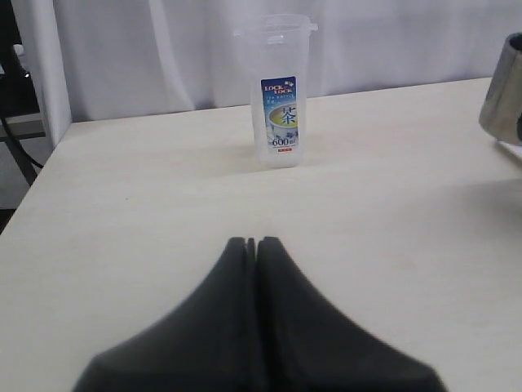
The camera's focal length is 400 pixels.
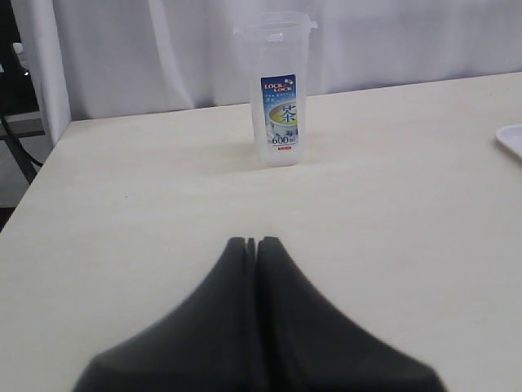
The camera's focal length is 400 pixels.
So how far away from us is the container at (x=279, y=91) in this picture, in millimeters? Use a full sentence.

The estimated depth of the container at (x=279, y=91) from the camera is 444 millimetres.

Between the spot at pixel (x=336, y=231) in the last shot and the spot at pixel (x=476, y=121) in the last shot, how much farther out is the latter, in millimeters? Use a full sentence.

From the viewpoint, the spot at pixel (x=476, y=121) in the last shot is farther than the spot at pixel (x=336, y=231) in the last shot by approximately 166 millimetres.

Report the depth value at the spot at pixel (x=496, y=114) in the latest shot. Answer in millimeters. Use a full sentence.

The spot at pixel (x=496, y=114) in the latest shot sits 574 millimetres from the camera.

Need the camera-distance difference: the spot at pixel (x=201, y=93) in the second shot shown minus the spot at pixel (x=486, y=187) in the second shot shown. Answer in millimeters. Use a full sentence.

The front-to-back separation from the spot at pixel (x=486, y=187) in the second shot shown back to the spot at pixel (x=201, y=93) in the second shot shown is 223 millimetres.

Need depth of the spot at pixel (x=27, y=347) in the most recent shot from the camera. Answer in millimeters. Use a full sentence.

As far as I can tell, the spot at pixel (x=27, y=347) in the most recent shot is 311 millimetres from the camera.

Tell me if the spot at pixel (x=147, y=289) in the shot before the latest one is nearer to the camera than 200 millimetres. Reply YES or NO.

NO

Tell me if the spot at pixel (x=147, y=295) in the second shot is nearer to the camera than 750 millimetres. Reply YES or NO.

YES

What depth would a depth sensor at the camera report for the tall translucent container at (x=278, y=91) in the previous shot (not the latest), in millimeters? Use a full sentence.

The picture puts the tall translucent container at (x=278, y=91) in the previous shot (not the latest) at a depth of 444 millimetres.

